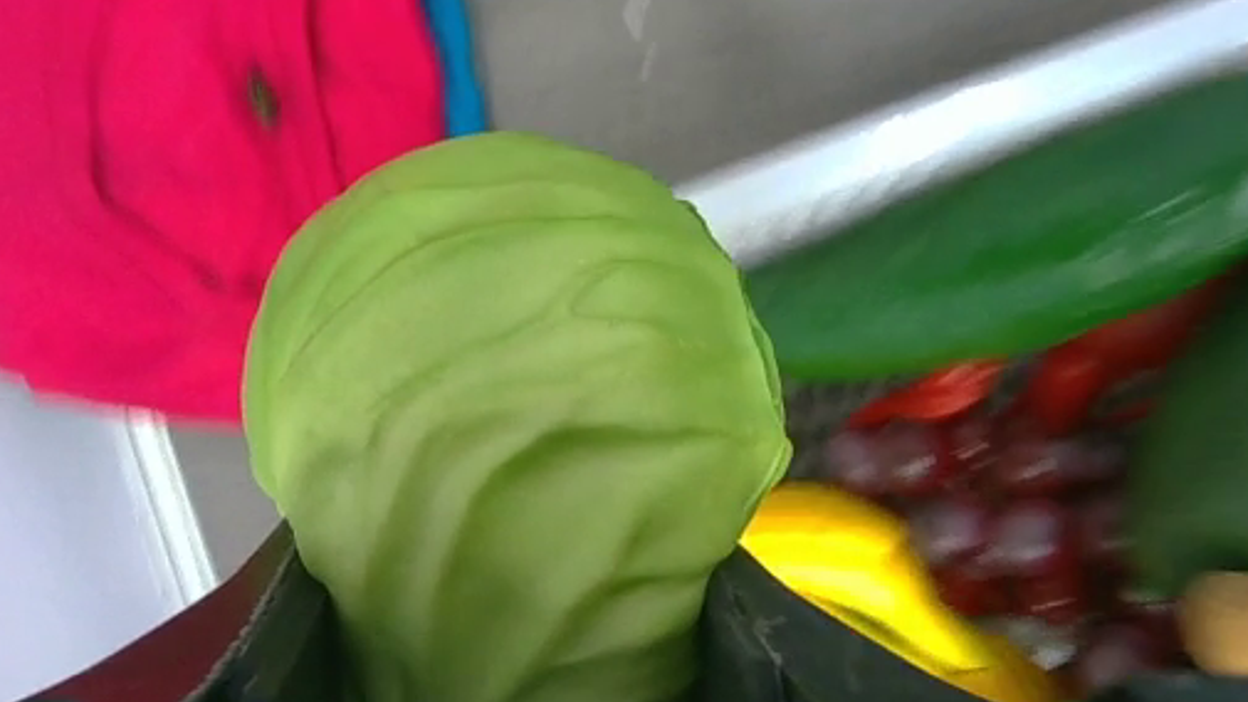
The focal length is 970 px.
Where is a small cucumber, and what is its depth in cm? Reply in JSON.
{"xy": [1123, 211], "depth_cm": 20.5}
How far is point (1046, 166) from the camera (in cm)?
21.6
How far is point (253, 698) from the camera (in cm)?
8.2
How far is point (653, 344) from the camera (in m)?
0.107
